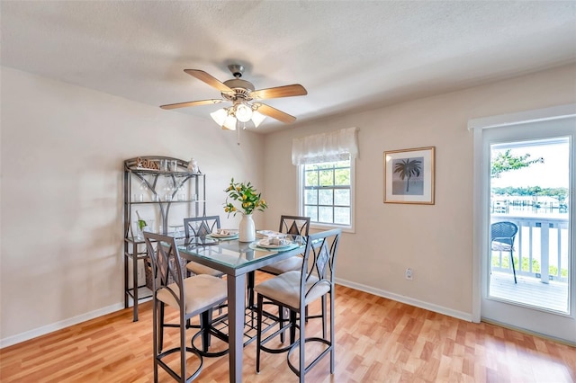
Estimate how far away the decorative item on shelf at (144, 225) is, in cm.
284.2
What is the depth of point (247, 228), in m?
2.17
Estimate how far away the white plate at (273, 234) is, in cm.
250.2
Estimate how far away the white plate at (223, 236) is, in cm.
233.6
